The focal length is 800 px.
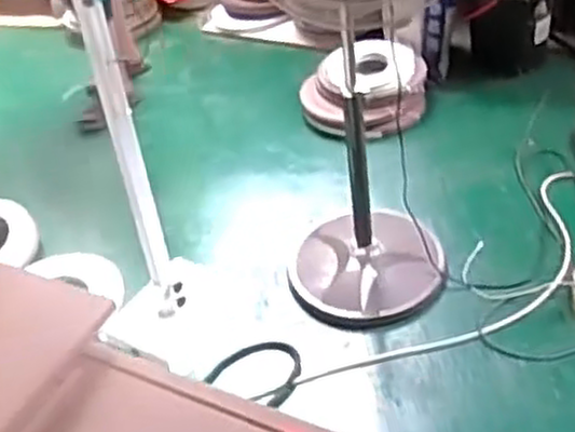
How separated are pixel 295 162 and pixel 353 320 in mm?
680

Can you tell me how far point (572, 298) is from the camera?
2067 millimetres

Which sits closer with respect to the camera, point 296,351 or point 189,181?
point 296,351

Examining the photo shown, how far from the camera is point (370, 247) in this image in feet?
7.212

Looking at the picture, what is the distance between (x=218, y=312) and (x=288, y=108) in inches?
37.38

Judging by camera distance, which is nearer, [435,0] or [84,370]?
[84,370]

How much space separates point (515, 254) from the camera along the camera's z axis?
2.255 metres

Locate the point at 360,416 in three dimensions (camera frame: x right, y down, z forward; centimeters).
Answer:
(17.9, 47.4, 199.0)

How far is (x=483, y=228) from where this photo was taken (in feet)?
7.884

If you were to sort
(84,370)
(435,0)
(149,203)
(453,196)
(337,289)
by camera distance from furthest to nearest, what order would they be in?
(435,0)
(453,196)
(337,289)
(149,203)
(84,370)

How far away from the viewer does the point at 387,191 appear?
100.06 inches

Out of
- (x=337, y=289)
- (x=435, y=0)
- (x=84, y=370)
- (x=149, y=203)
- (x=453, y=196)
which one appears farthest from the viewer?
(x=435, y=0)

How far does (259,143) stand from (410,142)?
1.780 feet

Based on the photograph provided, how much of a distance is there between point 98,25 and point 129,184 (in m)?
0.431

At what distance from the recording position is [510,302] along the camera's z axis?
6.866 ft

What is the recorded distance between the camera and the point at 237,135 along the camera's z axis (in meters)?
2.846

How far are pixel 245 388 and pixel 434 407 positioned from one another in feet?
1.504

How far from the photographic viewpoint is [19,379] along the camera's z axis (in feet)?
3.171

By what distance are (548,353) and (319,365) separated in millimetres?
562

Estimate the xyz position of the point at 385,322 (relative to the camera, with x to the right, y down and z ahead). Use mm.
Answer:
(261, 275, 2145)

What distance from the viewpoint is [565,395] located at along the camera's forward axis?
1923mm

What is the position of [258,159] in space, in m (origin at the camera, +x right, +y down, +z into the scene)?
(-0.097, -0.196, 2.733)
